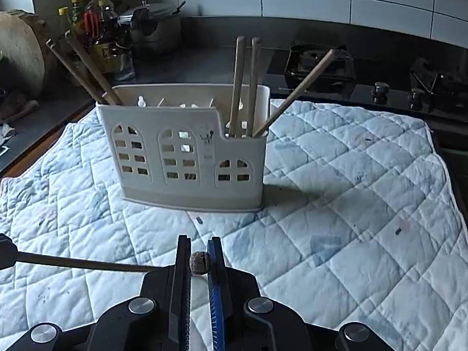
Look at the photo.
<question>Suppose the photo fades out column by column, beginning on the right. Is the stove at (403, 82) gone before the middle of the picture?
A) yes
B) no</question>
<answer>A)</answer>
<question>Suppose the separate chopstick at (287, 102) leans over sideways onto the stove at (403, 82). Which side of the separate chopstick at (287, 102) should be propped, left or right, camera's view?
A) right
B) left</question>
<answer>A)</answer>
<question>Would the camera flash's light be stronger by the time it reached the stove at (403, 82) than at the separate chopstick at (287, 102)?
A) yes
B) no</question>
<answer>B)</answer>
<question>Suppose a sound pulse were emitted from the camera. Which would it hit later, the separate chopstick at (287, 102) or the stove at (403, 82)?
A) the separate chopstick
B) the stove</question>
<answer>B)</answer>
